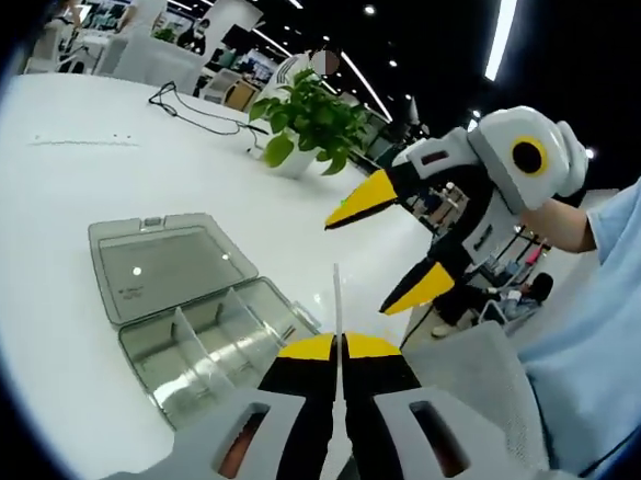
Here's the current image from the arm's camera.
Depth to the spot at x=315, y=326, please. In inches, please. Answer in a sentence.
Seen from the camera, the spot at x=315, y=326 lies at a depth of 9 inches.

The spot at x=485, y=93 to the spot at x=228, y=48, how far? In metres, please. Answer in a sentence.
The segment joining the spot at x=485, y=93 and the spot at x=228, y=48 has a length of 4.25 metres.

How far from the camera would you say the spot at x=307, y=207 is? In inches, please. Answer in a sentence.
Relative to the camera, the spot at x=307, y=207 sits at a depth of 22 inches.

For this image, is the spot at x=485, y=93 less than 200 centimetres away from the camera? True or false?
false

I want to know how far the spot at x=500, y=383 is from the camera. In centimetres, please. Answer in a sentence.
The spot at x=500, y=383 sits 16 centimetres from the camera.

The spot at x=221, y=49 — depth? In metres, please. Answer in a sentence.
From the viewpoint of this photo, the spot at x=221, y=49 is 2.43 metres away.

